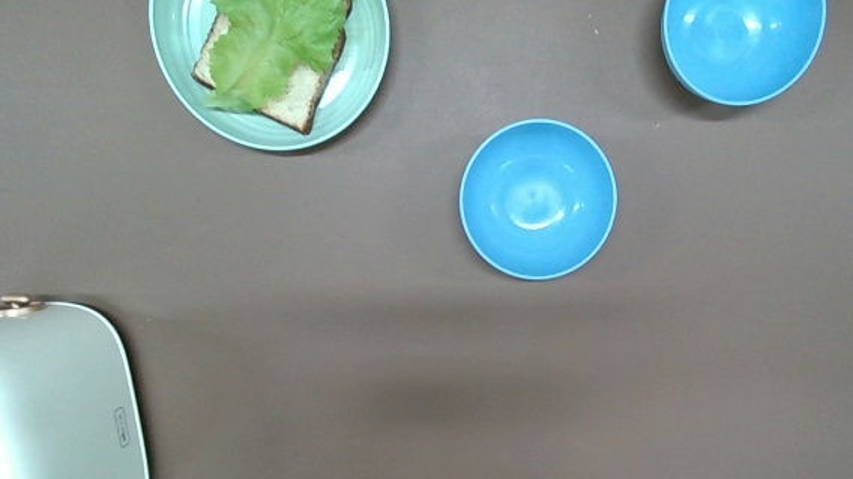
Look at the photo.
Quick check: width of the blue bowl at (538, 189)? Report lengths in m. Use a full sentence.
The breadth of the blue bowl at (538, 189) is about 0.14 m.
